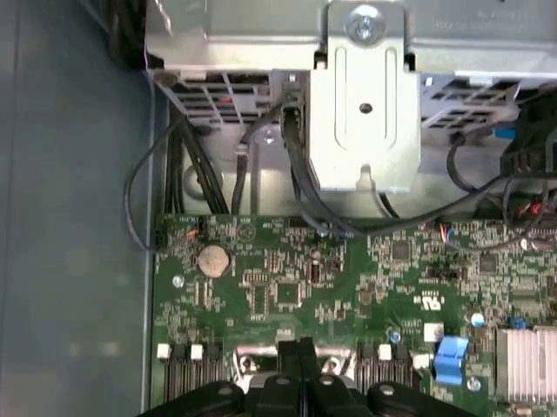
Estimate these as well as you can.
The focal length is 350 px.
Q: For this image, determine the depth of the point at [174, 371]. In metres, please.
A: 0.222 m.
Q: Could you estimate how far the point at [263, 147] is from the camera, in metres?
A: Approximately 0.245 m.
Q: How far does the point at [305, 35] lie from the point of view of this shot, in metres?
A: Depth: 0.150 m.
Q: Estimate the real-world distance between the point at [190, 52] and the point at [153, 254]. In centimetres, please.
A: Looks like 13.3 cm.
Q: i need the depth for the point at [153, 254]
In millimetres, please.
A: I'd estimate 230 mm.
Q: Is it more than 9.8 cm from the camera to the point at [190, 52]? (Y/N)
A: Y
